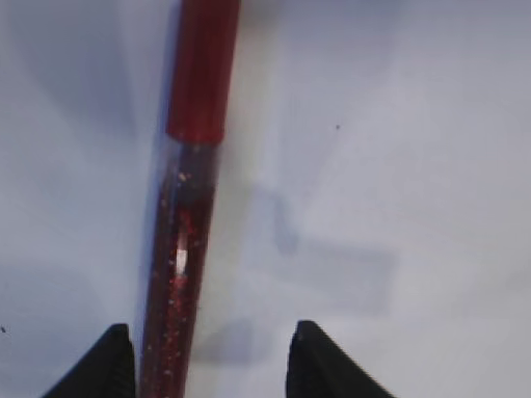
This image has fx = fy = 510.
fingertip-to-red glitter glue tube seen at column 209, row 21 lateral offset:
1mm right.
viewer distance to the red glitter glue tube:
109mm.
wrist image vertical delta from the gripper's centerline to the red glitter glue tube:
68mm up.
